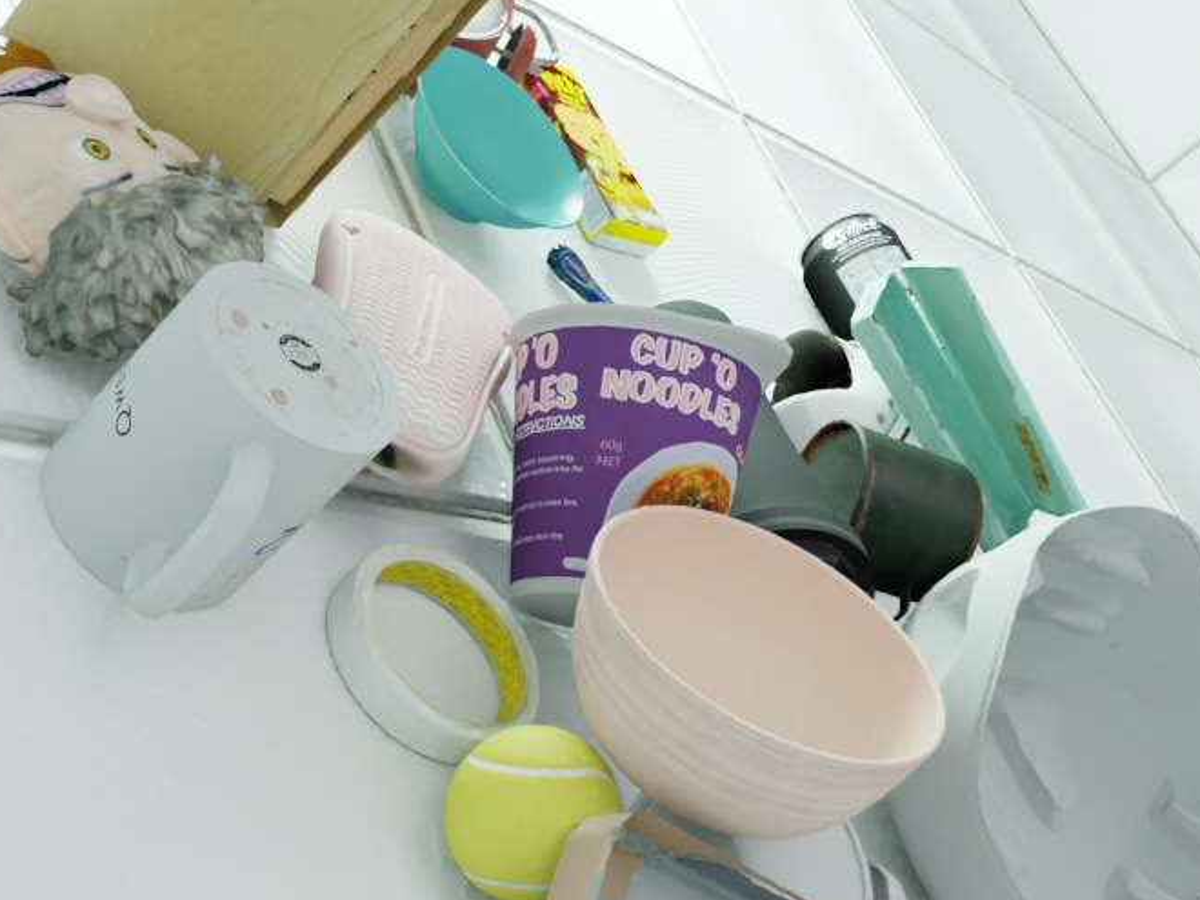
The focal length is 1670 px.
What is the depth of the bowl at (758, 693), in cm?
64.4
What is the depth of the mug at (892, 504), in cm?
89.5
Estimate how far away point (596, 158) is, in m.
1.07
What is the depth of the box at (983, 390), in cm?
100.6
